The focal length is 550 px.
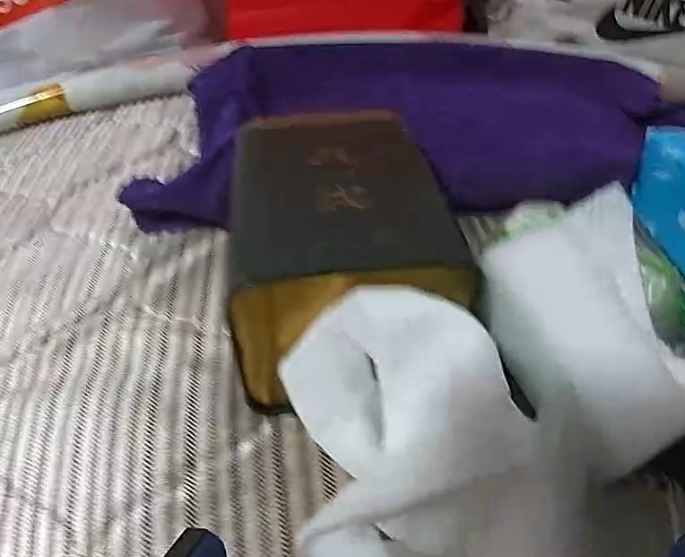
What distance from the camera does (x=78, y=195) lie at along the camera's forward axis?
0.33m

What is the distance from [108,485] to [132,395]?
1.59 inches

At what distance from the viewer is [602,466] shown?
13.7 cm

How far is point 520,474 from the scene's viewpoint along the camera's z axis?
0.394 ft

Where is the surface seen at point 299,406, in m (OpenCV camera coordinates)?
(-0.014, 0.040, 0.171)

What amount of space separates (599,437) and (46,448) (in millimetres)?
198

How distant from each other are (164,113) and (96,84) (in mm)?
75

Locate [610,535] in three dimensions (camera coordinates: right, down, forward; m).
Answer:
(0.088, 0.085, 0.153)

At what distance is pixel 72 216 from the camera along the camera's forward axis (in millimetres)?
312

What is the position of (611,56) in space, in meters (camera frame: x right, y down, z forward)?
(0.250, -0.231, 0.468)

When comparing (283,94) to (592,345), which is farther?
(283,94)

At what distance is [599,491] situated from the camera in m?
0.17

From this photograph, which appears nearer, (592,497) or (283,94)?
(592,497)

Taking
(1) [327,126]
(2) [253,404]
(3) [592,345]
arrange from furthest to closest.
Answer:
(1) [327,126] → (2) [253,404] → (3) [592,345]

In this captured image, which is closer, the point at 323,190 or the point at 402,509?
the point at 402,509

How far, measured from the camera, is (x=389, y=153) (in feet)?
0.71

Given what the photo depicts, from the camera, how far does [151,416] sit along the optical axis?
0.20 metres

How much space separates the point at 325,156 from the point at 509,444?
0.443 ft

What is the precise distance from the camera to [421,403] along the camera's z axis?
13.4 centimetres

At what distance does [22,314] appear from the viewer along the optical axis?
0.812 ft

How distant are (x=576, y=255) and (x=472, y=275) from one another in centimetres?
3.4

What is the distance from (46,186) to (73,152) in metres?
0.04

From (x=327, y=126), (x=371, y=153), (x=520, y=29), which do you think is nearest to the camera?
(x=371, y=153)
